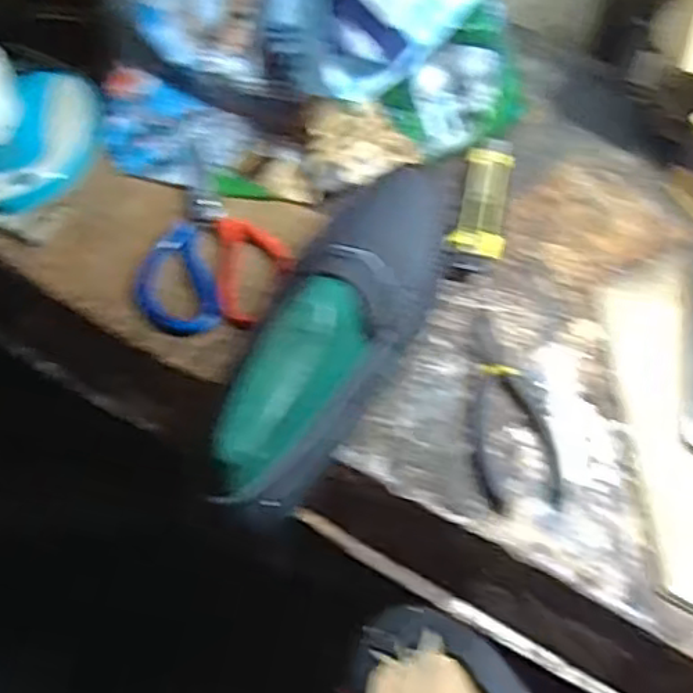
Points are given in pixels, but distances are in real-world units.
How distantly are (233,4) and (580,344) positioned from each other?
0.377 m

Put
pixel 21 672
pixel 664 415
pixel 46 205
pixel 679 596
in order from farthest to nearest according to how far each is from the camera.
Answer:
pixel 21 672 > pixel 46 205 > pixel 664 415 > pixel 679 596

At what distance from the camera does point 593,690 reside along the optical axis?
0.521 metres

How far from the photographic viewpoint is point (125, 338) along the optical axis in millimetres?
593

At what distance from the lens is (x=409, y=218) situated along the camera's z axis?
58.8 cm

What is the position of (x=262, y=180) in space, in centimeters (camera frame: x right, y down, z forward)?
(-6.9, -13.7, 65.5)

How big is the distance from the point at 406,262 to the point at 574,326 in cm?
14.4

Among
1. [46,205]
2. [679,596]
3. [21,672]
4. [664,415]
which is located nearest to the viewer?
[679,596]

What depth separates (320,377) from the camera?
1.606ft

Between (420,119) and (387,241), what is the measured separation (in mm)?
145

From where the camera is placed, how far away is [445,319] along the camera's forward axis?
605 mm

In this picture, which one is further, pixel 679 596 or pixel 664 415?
pixel 664 415

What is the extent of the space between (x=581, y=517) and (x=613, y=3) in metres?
0.583

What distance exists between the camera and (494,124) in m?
0.675

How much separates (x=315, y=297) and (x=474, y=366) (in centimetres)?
15.0

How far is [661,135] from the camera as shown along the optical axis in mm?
688

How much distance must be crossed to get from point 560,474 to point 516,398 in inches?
2.42

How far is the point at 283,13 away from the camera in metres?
0.612

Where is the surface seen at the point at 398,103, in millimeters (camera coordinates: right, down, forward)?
(44, -206, 661)

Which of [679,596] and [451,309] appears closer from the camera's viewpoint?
[679,596]

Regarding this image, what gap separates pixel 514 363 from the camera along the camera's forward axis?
58.1 cm

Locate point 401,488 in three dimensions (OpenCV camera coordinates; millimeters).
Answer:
(36, 91, 535)

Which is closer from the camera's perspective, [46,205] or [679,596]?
[679,596]
